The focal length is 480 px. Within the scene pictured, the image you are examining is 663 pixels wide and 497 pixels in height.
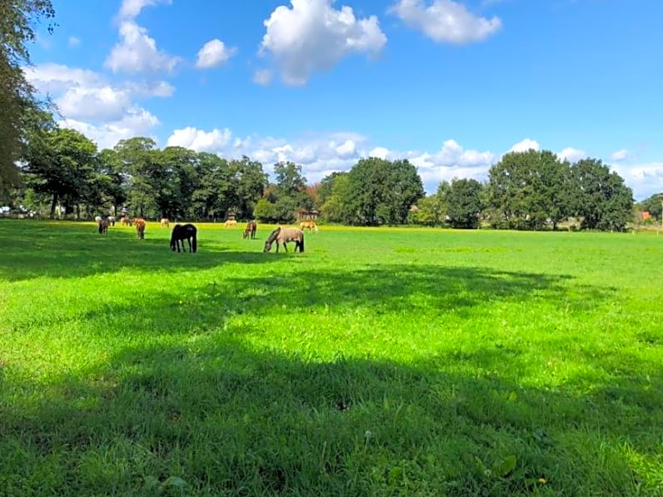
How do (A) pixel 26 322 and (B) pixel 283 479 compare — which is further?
(A) pixel 26 322

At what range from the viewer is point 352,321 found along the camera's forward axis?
786 cm

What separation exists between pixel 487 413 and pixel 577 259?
80.7 feet

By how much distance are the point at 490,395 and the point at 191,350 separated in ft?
11.4

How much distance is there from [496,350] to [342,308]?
3.25 metres

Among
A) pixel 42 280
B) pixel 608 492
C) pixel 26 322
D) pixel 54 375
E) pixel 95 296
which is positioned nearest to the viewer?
pixel 608 492

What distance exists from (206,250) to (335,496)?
21.5m

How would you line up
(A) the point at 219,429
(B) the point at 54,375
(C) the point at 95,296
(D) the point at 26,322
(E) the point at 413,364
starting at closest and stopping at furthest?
(A) the point at 219,429 → (B) the point at 54,375 → (E) the point at 413,364 → (D) the point at 26,322 → (C) the point at 95,296

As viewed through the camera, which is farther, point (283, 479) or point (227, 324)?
point (227, 324)

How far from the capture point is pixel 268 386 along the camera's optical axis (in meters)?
4.71

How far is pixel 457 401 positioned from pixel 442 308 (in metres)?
5.00

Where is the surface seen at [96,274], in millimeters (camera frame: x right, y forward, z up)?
(-6501, 12876, -713)

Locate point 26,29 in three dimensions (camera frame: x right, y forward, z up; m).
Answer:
(-8.62, 12.88, 6.18)

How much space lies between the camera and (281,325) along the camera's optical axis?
737 centimetres

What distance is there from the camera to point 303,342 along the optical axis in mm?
6390

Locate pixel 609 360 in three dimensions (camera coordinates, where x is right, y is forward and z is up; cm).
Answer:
(346, 614, -139)

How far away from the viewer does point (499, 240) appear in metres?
52.5

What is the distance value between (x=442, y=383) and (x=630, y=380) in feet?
7.10

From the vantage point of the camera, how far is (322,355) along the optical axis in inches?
231

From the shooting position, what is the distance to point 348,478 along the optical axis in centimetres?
313

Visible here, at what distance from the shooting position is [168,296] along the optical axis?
9.64m

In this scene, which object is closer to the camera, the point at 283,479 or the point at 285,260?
the point at 283,479

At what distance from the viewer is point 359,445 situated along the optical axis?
3524 millimetres
